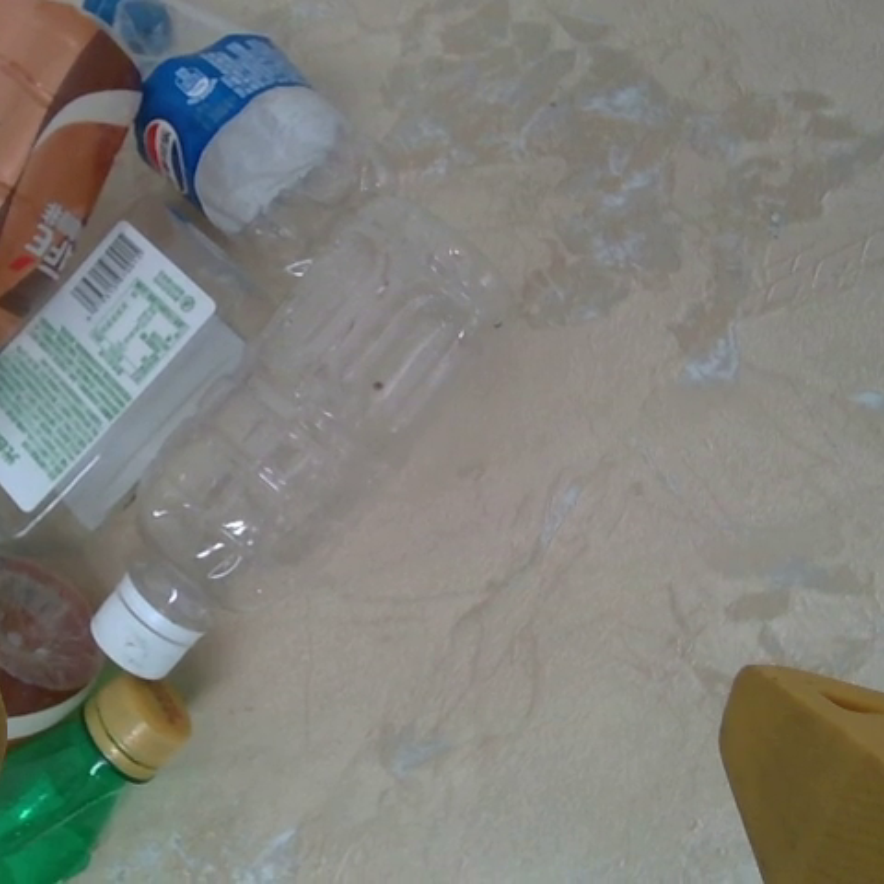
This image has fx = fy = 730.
Question: With respect to the gripper's fingertips, which is closer: the green bottle seen at (59, 783) or the green-printed label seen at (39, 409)?
Answer: green bottle

Question: is the brown bottle seen at (19, 118) on the right or left of the robot hand in this shot?
Answer: left

Question: Up or down in the image: which way must the green-printed label move to reach the brown bottle seen at (19, 118)?
Answer: up

Question: Would 100 mm of travel straight ahead put the fingertips further forward than the brown bottle seen at (19, 118)?
Answer: nope

